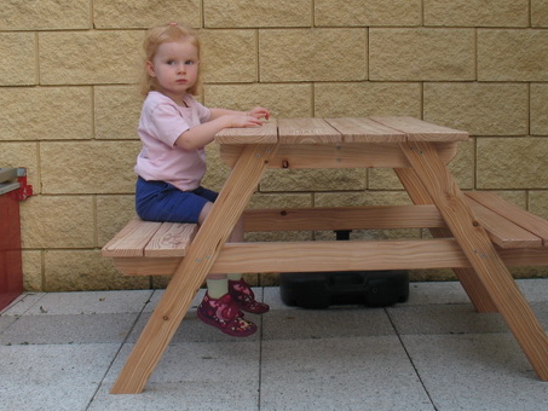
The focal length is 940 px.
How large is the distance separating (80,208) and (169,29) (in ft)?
4.30

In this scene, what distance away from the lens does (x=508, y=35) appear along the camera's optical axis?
15.1ft

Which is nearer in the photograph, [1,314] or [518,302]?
[518,302]

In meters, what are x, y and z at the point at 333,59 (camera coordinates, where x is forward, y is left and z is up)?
(4.58, -0.29, 0.71)

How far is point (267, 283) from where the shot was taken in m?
4.80

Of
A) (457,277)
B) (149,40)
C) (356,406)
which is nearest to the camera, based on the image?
(356,406)

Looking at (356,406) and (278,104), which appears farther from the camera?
(278,104)

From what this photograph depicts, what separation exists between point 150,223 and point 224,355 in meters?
0.59

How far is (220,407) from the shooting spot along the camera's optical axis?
308cm

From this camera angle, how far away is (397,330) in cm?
392

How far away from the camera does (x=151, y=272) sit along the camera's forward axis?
3.21 m

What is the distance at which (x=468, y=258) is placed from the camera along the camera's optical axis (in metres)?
3.20

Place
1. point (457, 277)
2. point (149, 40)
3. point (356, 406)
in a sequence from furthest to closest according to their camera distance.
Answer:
point (457, 277)
point (149, 40)
point (356, 406)

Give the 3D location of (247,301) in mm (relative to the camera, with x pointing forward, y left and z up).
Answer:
(3999, 112, -407)

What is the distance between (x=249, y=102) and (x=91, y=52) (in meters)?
0.80

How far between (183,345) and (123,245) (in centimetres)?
83

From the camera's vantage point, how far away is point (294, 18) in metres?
4.56

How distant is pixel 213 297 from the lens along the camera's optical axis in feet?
12.6

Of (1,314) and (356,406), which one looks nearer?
(356,406)

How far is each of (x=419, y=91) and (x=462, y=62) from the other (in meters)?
0.26

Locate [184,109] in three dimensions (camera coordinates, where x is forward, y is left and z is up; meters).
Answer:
(3.84, 0.36, 0.39)

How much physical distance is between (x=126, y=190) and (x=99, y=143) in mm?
263

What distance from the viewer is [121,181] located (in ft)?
15.3
